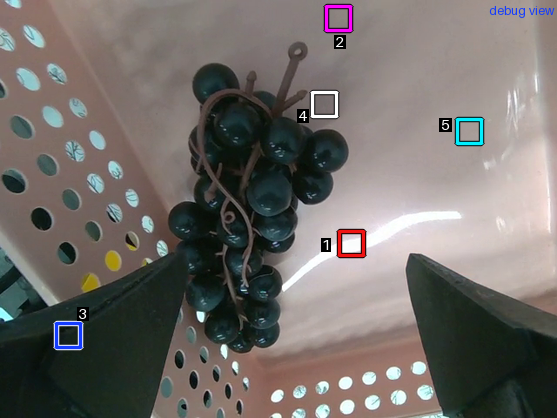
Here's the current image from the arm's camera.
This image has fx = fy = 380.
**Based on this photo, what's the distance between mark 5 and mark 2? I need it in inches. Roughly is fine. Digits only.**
3

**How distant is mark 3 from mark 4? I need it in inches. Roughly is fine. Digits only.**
5

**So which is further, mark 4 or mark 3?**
mark 4

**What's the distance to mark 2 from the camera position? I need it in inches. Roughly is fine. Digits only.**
6

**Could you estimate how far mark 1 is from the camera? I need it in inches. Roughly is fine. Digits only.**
8

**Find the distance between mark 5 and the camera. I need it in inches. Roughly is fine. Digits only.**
7

